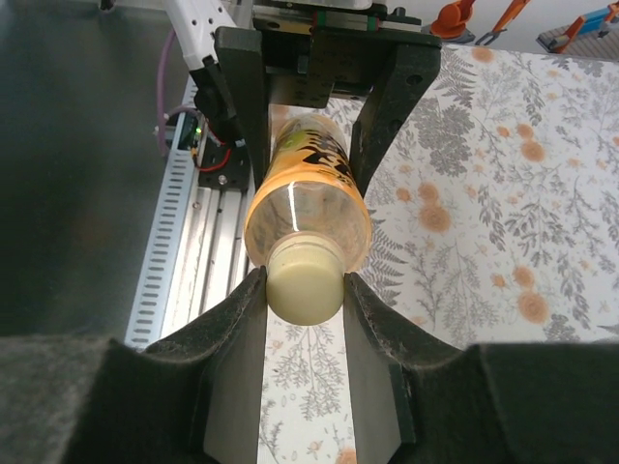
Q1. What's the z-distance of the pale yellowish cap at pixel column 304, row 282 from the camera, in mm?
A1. 139 millimeters.

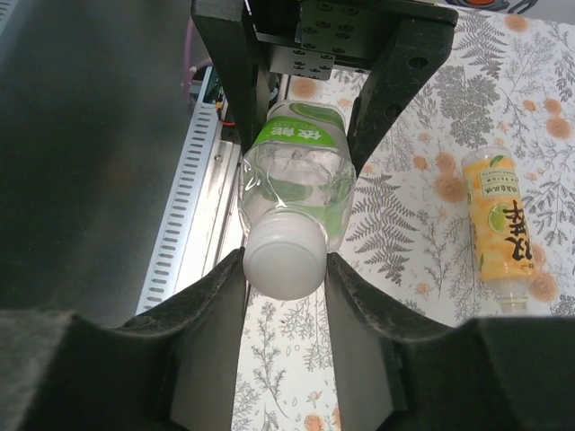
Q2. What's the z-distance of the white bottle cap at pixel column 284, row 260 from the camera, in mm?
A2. 128 millimeters.

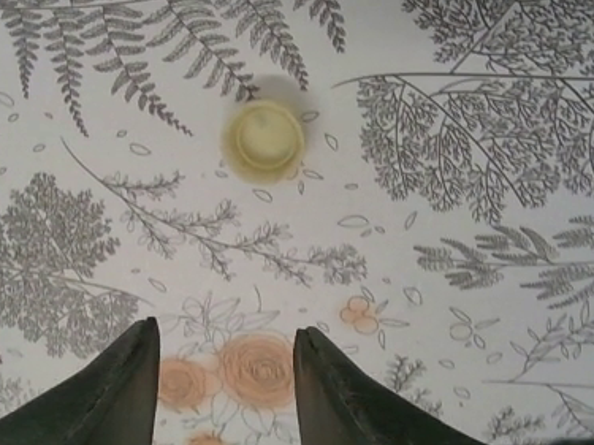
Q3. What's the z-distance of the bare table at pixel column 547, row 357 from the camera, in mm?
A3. 252 millimeters.

